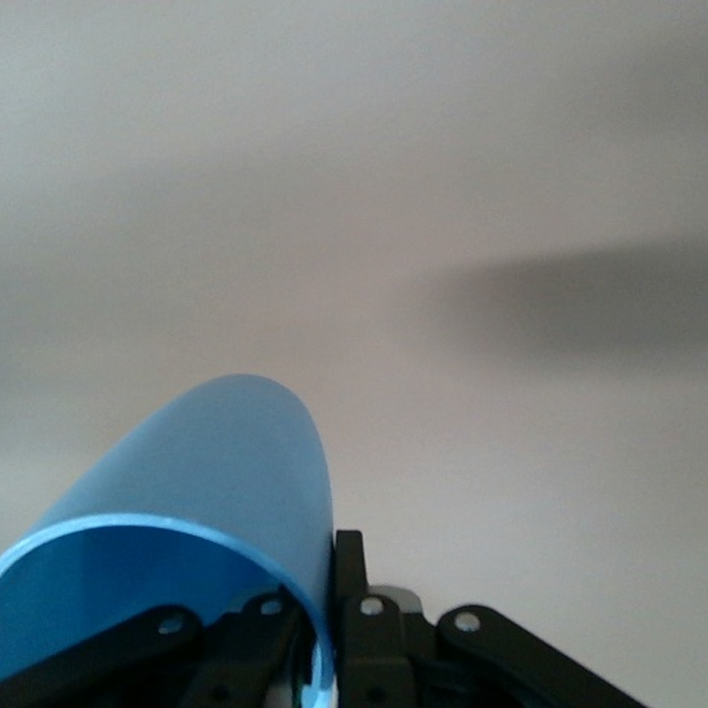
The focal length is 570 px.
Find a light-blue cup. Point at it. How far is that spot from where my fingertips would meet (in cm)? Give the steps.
Where the fingertips would meet: at (334, 564), depth ≈ 16.4 cm
Light-blue cup: at (202, 515), depth ≈ 11.6 cm
Ahead = object depth − fingertip depth = 11.6 − 16.4 = -4.8 cm
Right of the fingertips ≈ -2.4 cm
Down from the fingertips ≈ -2.7 cm
Total distance = √(ahead² + right² + down²) = √((-4.8)² + (-2.4)² + (-2.7)²) = 6.0 cm
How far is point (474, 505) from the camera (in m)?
0.435
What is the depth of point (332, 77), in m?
0.296
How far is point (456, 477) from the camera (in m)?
0.425
